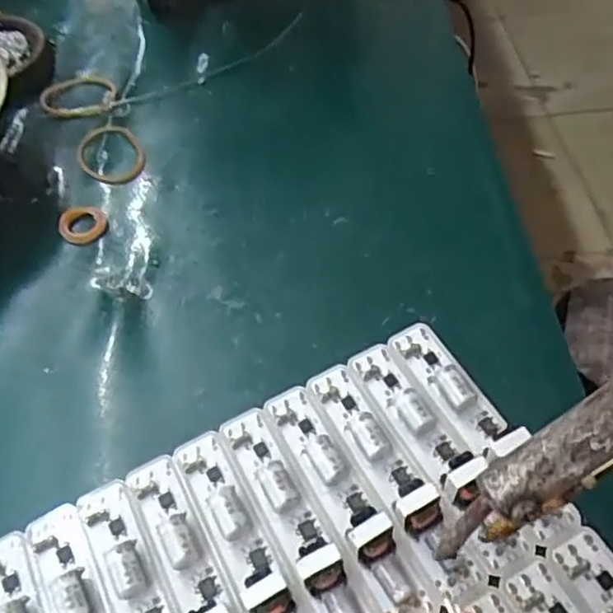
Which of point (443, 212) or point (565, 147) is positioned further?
point (565, 147)

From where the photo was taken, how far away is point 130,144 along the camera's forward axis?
0.925 feet

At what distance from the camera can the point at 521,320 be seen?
0.22 meters

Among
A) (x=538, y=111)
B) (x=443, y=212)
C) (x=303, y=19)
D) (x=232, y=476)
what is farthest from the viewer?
(x=538, y=111)

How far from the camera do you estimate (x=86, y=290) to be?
23.4cm

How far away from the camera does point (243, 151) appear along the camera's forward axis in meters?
0.28

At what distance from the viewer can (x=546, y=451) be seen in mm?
139

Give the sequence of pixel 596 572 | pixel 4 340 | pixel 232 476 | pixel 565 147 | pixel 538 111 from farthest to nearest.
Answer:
pixel 538 111
pixel 565 147
pixel 4 340
pixel 232 476
pixel 596 572

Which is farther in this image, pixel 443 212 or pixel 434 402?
pixel 443 212

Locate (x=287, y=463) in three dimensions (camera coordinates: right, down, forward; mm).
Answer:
(-5, 46, 189)

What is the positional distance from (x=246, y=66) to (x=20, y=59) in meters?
0.11

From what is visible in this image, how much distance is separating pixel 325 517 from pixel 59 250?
14.4cm

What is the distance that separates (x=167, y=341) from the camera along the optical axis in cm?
22.1

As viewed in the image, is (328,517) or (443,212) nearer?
(328,517)

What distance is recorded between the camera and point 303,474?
187mm

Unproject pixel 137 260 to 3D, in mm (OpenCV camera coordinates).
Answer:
(-63, -17, 240)

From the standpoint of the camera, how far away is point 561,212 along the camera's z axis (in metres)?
1.22

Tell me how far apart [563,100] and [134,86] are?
1.39 meters

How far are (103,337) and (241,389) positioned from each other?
0.05m

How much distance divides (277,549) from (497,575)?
0.191 feet

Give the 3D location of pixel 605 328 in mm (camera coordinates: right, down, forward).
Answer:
(419, 31, 905)

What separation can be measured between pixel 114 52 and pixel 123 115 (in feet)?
0.19

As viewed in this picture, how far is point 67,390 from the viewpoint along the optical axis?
0.694 ft
